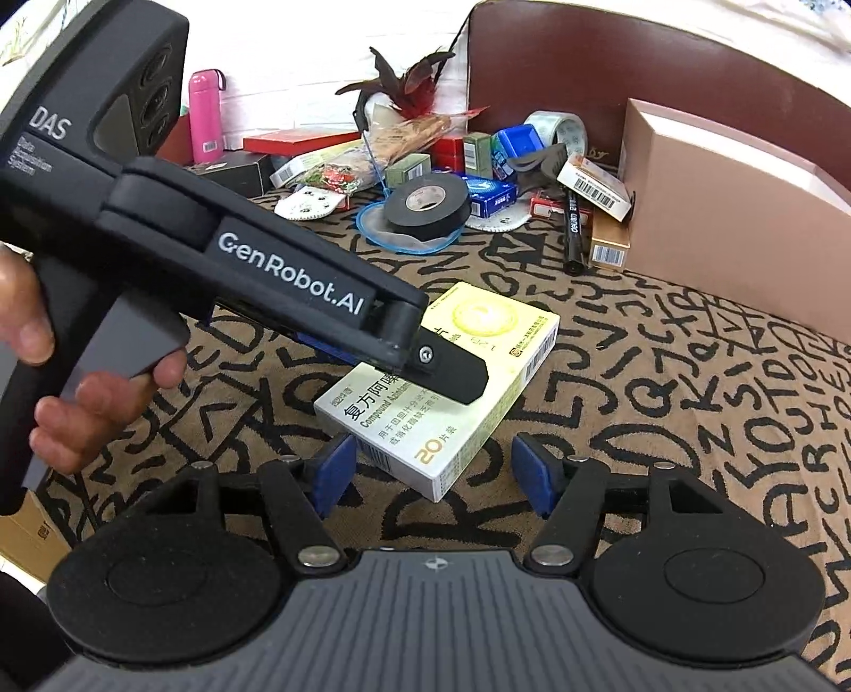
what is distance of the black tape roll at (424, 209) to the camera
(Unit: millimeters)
319 mm
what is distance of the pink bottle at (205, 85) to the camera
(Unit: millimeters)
520 mm
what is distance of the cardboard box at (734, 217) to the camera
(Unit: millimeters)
219 mm
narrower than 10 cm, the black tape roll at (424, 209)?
yes
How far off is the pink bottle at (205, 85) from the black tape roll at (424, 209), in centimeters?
59.2 cm
